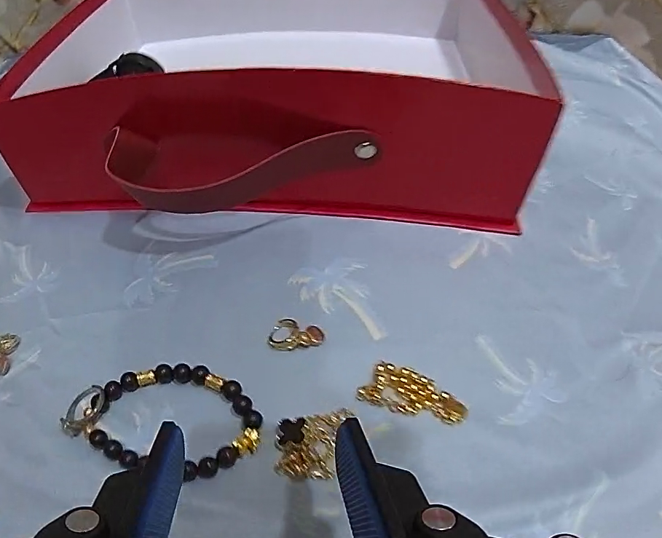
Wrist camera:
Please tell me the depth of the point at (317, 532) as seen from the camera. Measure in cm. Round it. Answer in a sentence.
I'd estimate 14 cm.
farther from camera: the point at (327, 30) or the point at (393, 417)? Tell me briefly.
The point at (327, 30), I'd say.
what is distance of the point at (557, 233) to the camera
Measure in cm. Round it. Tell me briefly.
Somewhere near 26 cm.
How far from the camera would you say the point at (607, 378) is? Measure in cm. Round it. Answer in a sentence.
The point at (607, 378) sits about 19 cm away.
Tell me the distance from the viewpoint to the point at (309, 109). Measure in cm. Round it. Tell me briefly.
21 cm, roughly.
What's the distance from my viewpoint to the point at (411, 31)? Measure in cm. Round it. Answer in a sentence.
The camera is 39 cm from the point at (411, 31).
